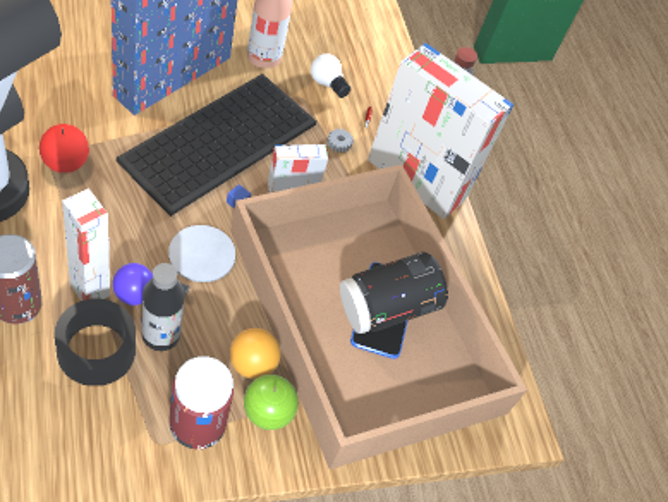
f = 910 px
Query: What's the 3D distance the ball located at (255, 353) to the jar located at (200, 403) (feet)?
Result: Looks like 0.4 feet.
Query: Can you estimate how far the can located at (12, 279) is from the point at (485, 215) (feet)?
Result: 4.9 feet or so.
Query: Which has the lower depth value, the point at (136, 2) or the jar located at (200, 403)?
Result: The jar located at (200, 403) is nearer.
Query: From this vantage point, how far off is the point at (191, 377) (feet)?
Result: 3.5 feet.
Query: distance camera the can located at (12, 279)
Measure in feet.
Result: Around 3.6 feet.
